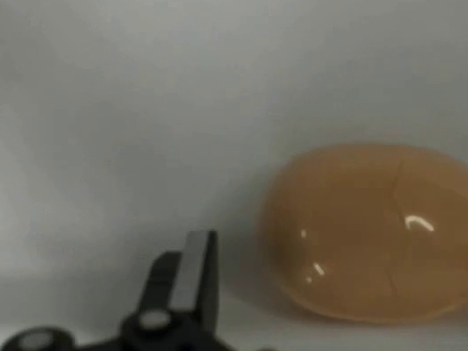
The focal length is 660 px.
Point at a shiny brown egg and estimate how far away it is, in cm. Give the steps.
Pixel: (386, 228)
Edges: (386, 144), (386, 322)
Span in the image = 322 - 144 = 178 px
True span: about 4.3 cm
Depth = focal length * true span / span in the image = 660 * 4.3 / 178 = 15.9 cm
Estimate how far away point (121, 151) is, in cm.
18.6
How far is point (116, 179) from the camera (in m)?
0.189
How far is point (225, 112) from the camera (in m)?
0.181
